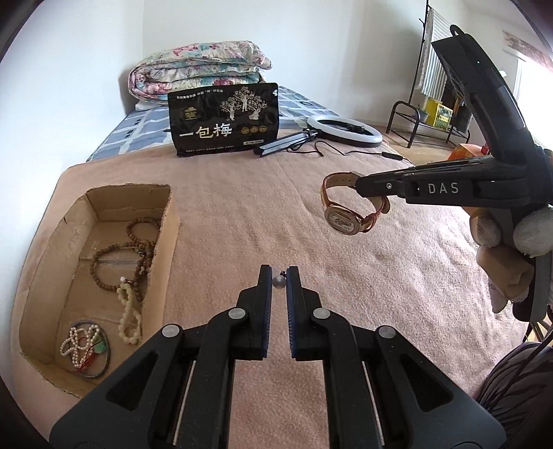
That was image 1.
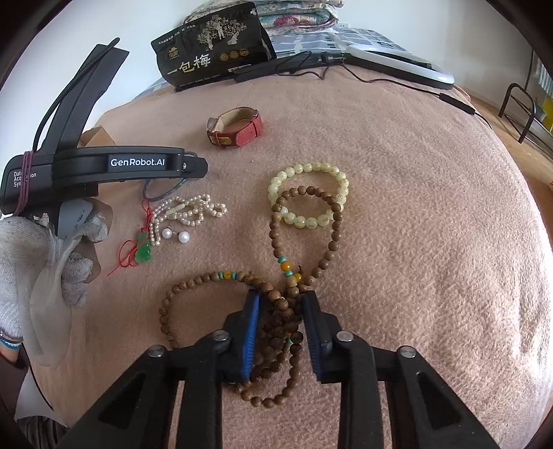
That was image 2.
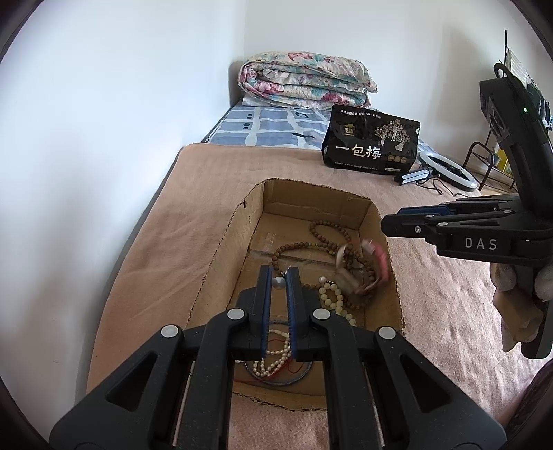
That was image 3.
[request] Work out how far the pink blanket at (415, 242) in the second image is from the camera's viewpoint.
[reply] 12.3 centimetres
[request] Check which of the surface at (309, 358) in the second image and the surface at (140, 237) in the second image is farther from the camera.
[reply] The surface at (140, 237) in the second image
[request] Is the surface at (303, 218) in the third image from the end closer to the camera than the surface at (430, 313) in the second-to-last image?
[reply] No
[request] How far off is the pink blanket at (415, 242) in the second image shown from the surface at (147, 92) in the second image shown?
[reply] 83.1 centimetres
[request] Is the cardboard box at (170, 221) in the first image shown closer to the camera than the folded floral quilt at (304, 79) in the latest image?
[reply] Yes
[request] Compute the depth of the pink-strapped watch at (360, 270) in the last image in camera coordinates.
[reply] 23.6 centimetres
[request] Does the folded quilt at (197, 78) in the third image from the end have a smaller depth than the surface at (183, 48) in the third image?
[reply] No
